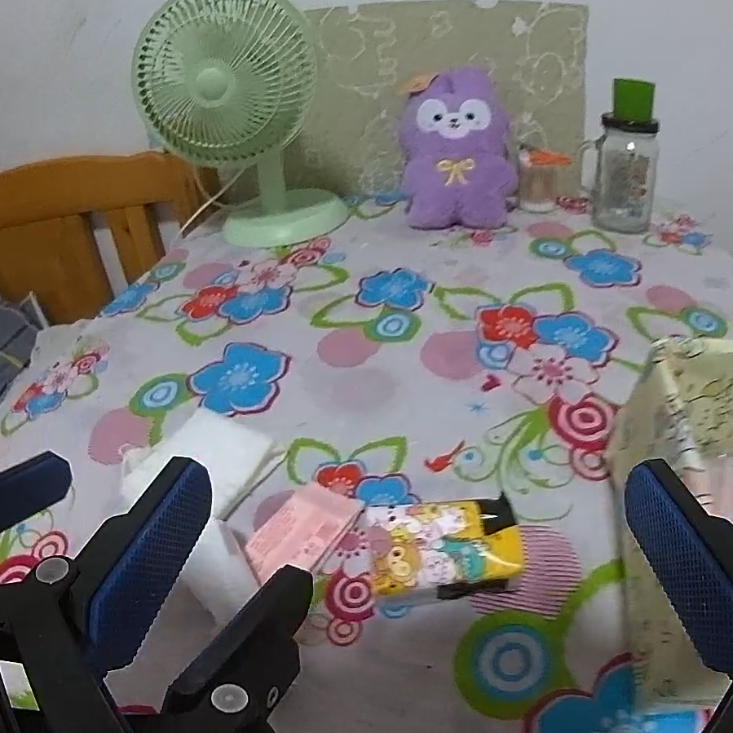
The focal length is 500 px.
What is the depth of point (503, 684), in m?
0.176
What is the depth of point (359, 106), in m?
0.663
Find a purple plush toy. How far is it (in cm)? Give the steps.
Location: (459, 174)
Opposite edges: (403, 152), (506, 145)
Span in pixels = √((506 − 403)² + (152 − 145)²) = 103 px
Real span ≈ 12.8 cm
Depth = focal length × real span ÷ span in pixels = 500 × 12.8 ÷ 103 = 62.1 cm
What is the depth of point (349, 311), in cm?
44.9
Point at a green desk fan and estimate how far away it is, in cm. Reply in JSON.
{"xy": [227, 53], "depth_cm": 42.6}
